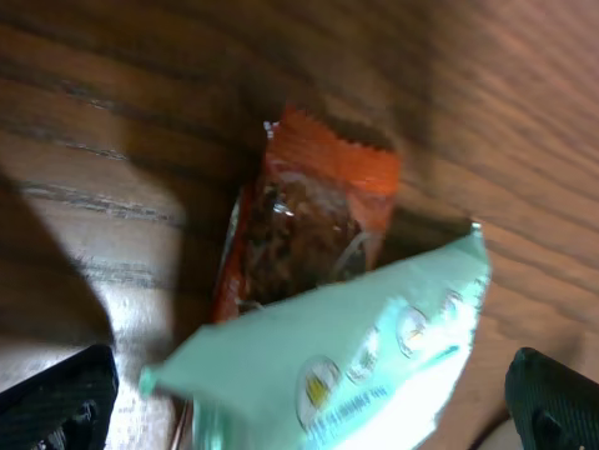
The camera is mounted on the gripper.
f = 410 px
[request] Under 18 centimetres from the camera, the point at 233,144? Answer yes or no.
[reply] Yes.
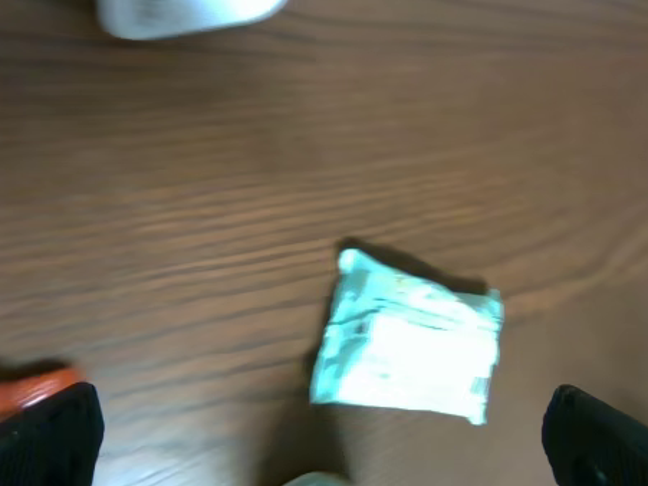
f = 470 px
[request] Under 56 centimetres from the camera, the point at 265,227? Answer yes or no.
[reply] Yes.
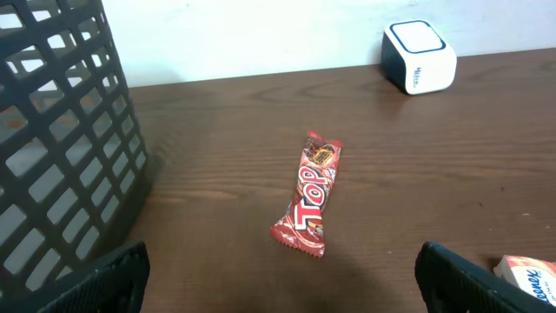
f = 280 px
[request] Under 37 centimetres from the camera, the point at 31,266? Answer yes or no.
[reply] Yes.
